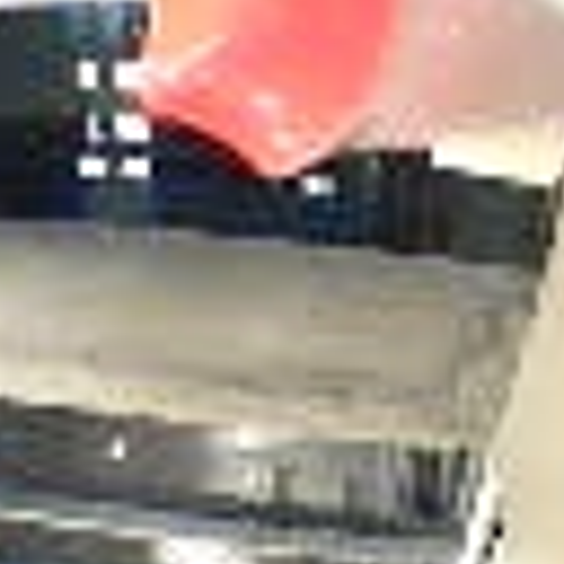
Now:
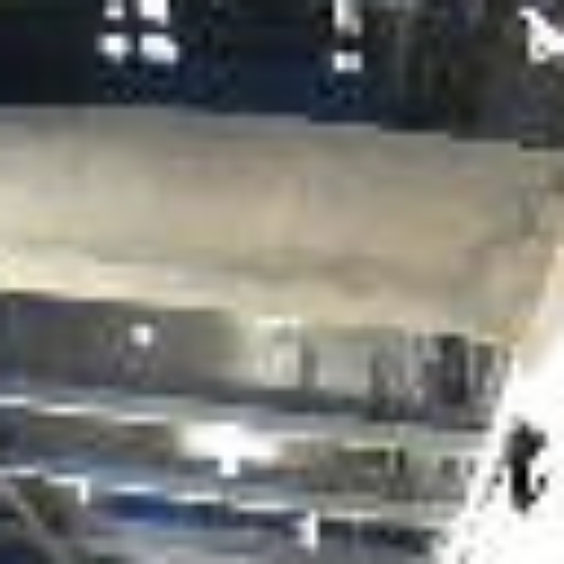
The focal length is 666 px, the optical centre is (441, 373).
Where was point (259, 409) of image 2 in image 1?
[235, 524]
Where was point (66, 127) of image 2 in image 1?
[65, 240]
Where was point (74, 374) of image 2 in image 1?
[53, 486]
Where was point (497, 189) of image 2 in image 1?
[472, 311]
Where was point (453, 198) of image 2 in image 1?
[431, 319]
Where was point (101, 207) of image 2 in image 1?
[97, 317]
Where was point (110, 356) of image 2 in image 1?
[88, 470]
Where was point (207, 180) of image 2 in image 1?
[197, 298]
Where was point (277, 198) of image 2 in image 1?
[265, 314]
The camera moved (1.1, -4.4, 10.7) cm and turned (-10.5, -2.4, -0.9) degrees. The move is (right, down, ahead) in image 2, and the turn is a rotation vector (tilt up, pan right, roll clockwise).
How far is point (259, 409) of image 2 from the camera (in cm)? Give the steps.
In image 1: (235, 524)
Lens distortion: too large to triangulate
Depth ≈ 368.5 cm
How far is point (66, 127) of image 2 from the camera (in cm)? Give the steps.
In image 1: (65, 240)
Lens distortion: too large to triangulate
Depth ≈ 172.0 cm
